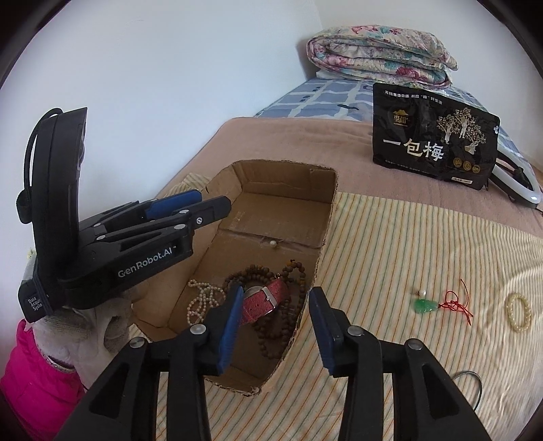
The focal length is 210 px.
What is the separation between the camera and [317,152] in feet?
1.250

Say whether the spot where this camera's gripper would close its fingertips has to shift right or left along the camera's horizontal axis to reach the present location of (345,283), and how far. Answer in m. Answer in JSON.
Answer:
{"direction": "right", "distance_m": 0.078}

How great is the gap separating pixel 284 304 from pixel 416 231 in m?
0.192

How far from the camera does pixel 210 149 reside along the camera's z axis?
1.585 feet

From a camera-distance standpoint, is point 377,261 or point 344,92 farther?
point 344,92

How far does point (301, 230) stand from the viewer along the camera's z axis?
266 millimetres

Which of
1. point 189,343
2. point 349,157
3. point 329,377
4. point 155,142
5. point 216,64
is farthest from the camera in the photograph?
point 216,64

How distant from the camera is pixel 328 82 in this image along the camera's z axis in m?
0.774

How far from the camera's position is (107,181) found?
32.1 centimetres

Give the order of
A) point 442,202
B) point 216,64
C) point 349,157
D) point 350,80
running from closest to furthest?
point 442,202
point 349,157
point 216,64
point 350,80

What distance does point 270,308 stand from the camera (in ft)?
0.532

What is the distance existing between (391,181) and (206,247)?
30.4 centimetres

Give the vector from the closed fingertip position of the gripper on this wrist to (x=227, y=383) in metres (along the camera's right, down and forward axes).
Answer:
(-0.038, 0.083, 0.006)

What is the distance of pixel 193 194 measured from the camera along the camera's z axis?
0.616ft

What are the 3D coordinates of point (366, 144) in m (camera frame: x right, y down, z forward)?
(0.190, -0.187, 0.365)

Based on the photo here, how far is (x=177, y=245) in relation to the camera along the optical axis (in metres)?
0.106

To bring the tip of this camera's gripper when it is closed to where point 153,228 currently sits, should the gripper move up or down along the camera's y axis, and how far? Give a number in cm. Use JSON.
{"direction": "up", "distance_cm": 4.1}

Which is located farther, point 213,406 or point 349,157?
point 349,157

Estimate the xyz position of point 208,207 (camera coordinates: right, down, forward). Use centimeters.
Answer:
(-5.0, -2.2, 15.4)

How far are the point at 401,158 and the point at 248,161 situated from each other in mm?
253

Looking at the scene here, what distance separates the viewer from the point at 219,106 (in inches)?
20.20

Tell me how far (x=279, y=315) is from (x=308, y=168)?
0.590 feet

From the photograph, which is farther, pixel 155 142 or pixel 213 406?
pixel 155 142

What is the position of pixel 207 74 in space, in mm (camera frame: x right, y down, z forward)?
(-184, -450, 429)

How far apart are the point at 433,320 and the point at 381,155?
10.82 inches

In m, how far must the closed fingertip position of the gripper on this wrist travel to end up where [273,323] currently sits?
0.091

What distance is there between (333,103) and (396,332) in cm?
67.1
